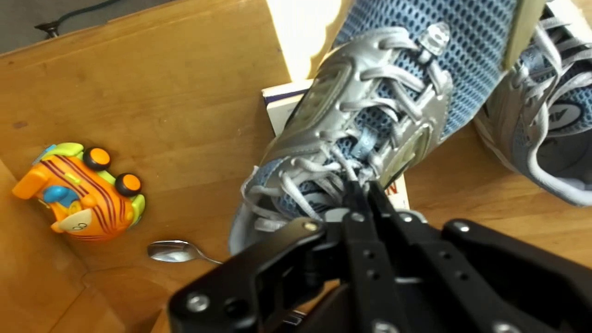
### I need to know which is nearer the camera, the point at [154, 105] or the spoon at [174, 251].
The point at [154, 105] is in front.

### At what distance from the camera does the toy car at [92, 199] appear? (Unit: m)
That's 0.360 m.

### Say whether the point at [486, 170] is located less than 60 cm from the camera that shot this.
Yes.

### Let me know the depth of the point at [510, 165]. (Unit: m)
Depth: 0.307 m.

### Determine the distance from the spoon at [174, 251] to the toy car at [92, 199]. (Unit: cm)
It comes to 12.4 cm.

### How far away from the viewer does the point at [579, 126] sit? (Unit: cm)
Roughly 22.0 cm.

